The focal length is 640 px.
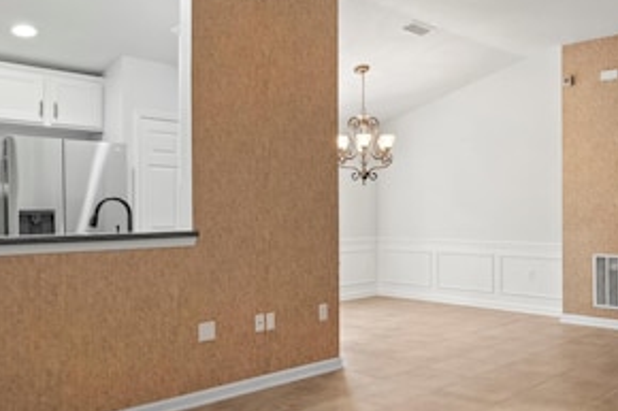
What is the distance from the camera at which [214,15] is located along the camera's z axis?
401 cm

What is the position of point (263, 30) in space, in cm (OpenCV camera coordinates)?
(-28, -114, 425)

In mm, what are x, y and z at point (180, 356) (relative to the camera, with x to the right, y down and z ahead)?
(-749, 904, 3870)

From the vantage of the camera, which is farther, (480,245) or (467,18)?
(480,245)

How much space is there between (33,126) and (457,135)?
4.80 meters

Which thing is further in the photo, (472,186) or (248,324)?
(472,186)

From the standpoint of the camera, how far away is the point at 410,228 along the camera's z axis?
28.2ft

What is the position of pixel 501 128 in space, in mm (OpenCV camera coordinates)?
(2331, -918, 7434)

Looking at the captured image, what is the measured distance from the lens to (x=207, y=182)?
3988 mm

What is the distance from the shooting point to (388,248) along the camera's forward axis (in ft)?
29.3

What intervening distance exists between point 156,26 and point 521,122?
4.20 meters

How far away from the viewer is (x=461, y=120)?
791cm

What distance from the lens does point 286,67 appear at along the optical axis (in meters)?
4.38

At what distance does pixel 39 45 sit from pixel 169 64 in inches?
41.5

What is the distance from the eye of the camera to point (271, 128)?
4.29 metres

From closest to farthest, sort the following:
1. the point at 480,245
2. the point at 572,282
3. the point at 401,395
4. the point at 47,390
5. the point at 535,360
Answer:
the point at 47,390
the point at 401,395
the point at 535,360
the point at 572,282
the point at 480,245

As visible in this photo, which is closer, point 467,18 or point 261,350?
point 261,350

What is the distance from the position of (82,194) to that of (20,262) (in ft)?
6.84

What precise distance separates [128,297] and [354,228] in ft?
17.8

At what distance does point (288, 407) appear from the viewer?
380cm

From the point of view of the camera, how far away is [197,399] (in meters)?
3.90

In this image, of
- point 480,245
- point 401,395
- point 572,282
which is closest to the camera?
point 401,395

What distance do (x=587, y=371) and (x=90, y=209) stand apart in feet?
13.4
